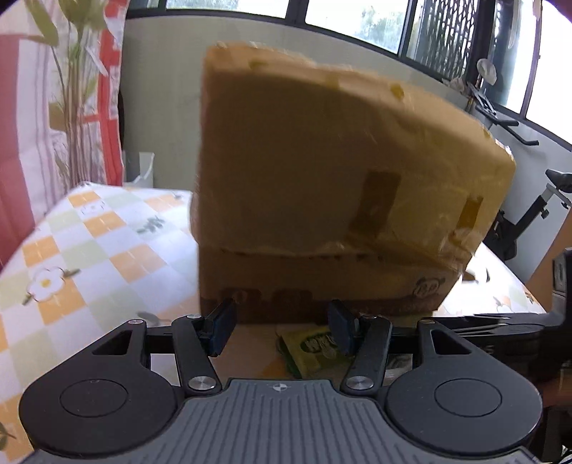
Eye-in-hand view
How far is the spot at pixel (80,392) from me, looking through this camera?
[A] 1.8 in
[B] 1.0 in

A

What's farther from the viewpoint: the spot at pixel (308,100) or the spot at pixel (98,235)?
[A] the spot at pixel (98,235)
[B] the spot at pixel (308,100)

A

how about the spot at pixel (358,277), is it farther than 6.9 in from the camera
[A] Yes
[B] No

A

